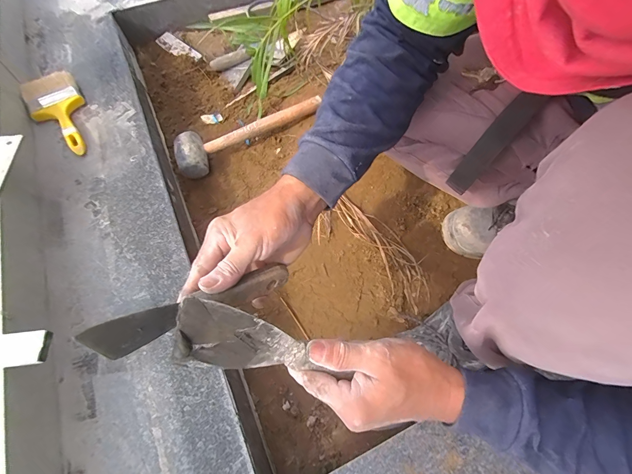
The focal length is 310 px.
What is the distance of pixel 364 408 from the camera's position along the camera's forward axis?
9.00 inches

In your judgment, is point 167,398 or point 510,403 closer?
point 510,403

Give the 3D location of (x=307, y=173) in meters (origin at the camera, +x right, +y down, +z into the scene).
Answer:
(-0.007, -0.061, 0.293)

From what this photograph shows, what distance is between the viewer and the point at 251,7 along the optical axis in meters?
0.90

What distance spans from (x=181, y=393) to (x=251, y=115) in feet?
2.00

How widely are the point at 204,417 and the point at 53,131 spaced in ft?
2.08

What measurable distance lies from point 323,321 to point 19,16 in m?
1.01

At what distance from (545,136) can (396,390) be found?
0.35 meters

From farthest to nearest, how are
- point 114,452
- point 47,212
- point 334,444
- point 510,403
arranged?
point 47,212 → point 334,444 → point 114,452 → point 510,403

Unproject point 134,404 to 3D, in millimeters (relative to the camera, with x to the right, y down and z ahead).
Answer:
(-232, 214, 395)

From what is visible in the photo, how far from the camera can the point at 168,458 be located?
0.37 meters

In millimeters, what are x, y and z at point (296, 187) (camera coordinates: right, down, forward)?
(-18, -47, 292)

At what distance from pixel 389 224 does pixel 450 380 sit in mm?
386

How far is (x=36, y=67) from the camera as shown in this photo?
2.312ft

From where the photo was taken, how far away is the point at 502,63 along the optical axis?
0.20 meters

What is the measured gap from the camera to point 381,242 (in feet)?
1.90

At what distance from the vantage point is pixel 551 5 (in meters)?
0.15

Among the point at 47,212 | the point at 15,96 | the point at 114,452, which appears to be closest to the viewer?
the point at 114,452

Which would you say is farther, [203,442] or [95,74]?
[95,74]

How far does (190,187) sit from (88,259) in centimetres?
24.6

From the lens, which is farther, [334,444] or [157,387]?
[334,444]

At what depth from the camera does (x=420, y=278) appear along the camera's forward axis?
0.58 m

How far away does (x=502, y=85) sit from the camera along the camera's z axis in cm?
38.5
